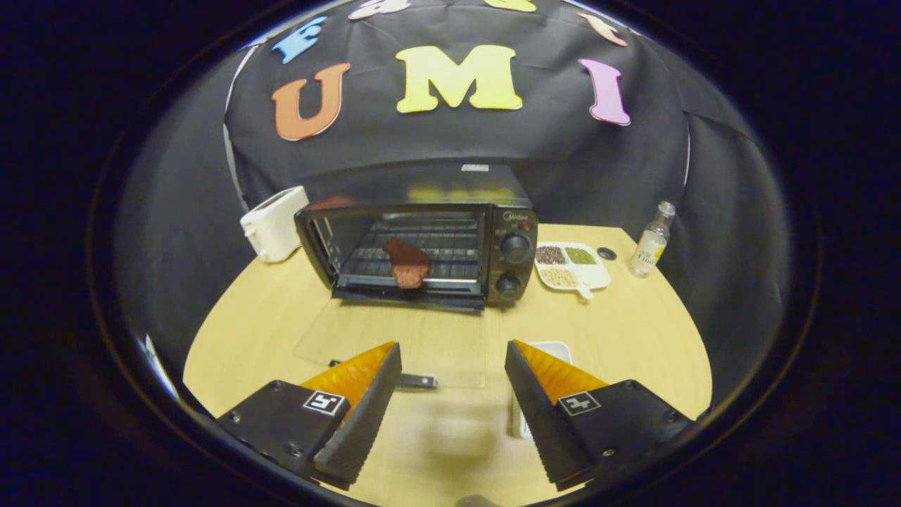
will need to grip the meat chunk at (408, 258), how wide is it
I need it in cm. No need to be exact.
6
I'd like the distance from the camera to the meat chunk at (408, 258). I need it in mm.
373
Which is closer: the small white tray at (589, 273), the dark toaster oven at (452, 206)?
dark toaster oven
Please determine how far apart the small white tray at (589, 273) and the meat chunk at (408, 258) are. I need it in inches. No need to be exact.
14
